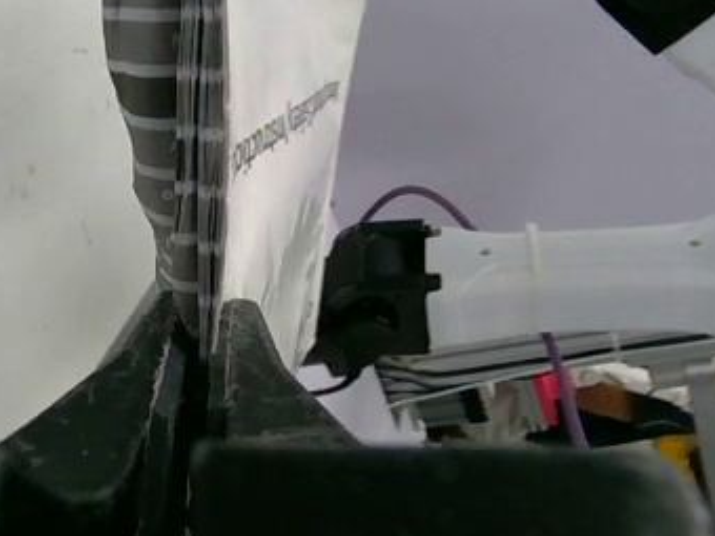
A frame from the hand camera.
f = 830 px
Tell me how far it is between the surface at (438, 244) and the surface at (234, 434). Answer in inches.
The actual distance between the surface at (438, 244) and the surface at (234, 434) is close to 18.1in.
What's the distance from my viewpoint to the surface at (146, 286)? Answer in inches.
The surface at (146, 286) is at a depth of 19.4in.
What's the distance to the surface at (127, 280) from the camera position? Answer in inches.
As far as I can tell, the surface at (127, 280) is 18.7in from the camera.
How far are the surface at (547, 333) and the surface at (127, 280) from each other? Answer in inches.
From the surface at (547, 333) to the surface at (127, 280) it is 10.2in.
